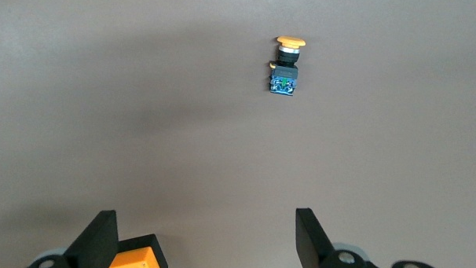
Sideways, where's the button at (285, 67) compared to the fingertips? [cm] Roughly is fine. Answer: 9 right
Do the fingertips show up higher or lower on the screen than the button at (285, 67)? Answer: lower
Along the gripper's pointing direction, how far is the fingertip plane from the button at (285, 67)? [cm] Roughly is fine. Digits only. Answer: 26
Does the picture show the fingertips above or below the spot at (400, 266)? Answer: above
